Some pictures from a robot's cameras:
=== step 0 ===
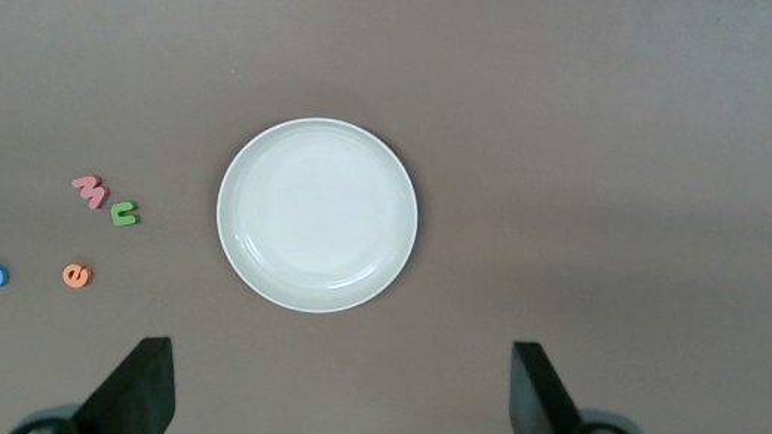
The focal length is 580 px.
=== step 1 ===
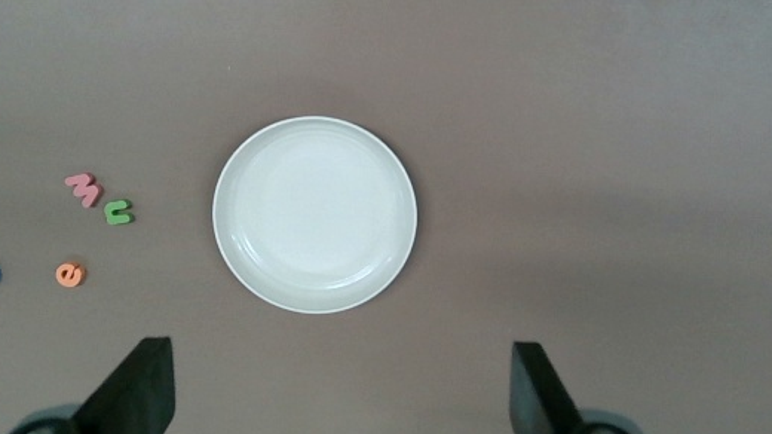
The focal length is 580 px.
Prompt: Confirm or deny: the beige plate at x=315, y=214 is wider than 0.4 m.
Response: No

